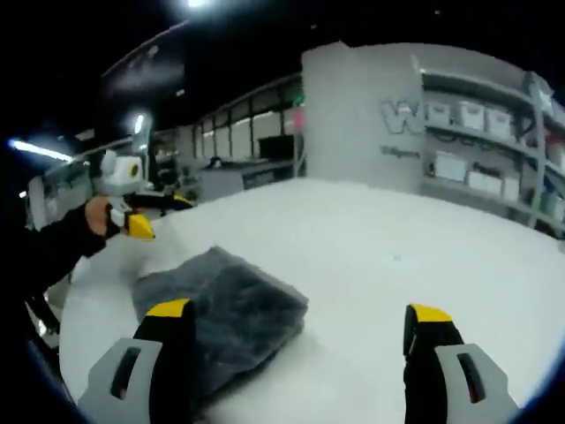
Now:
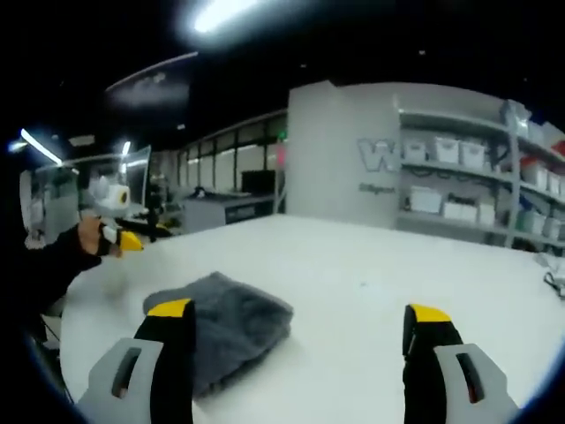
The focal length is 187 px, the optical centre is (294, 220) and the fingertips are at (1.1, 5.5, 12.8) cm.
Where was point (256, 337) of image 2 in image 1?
[258, 343]
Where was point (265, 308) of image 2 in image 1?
[274, 302]
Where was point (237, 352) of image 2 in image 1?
[236, 360]
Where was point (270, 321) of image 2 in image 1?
[279, 320]
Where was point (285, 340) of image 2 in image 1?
[298, 336]
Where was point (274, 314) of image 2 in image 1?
[284, 310]
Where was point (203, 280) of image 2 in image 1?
[208, 258]
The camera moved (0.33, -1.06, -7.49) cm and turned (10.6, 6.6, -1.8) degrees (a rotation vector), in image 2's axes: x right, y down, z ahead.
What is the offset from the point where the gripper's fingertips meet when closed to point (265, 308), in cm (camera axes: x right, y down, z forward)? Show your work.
Same point in image 1: (274, 302)
Lens distortion: too large to triangulate
Depth: about 22.1 cm
Right of the camera: about -3.8 cm
Down from the camera: about 11.5 cm
From the fingertips = (right, down, depth) - fingertips = (-3.8, 11.5, 22.1) - (1.1, 5.5, 12.8) = (-4.9, 6.0, 9.3) cm
Between the fingers? no
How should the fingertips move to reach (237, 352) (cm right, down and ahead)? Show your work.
Same point in image 1: (236, 360)
Lens distortion: noticeable, but triangulation still works here
With the camera's turn undone = (236, 360) rotated by (-10.6, -6.6, 1.8) degrees = (191, 431)
Disparity in y = 431 - 352 = 79 px
Pixels from centre = 431 - 220 = 211 px
Depth = (focal length * move down - pixels from centre * move ahead) / disparity = (187 * (-1.06) - 211 * (-7.49)) / 79 = (-198.22 - (-1580.39)) / 79 = 1382.17 / 79 = 17.5 cm
Right of the camera: about -6.9 cm
Down from the camera: about 15.9 cm
From the fingertips = (right, down, depth) - fingertips = (-6.9, 15.9, 17.5) - (1.1, 5.5, 12.8) = (-8.0, 10.4, 4.7) cm
Between the fingers? no
